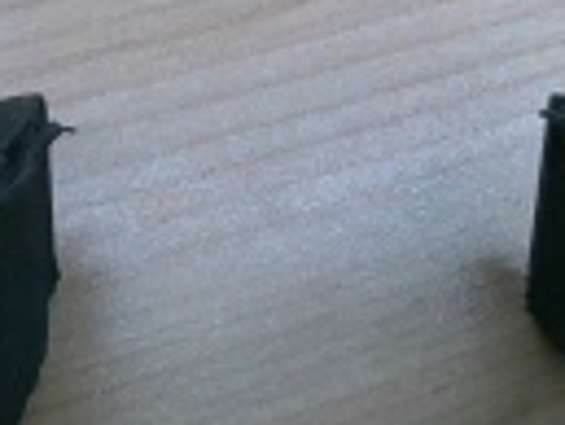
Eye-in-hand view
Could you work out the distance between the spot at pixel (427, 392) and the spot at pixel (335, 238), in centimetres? Close to 2.0 centimetres.
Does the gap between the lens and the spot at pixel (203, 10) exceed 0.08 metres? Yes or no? yes
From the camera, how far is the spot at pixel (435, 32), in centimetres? Its depth is about 12.7 centimetres.
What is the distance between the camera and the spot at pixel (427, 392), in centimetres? Somewhere near 10.7 centimetres.
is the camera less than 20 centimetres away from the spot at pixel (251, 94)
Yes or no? yes
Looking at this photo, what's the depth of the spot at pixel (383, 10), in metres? Around 0.128 metres.
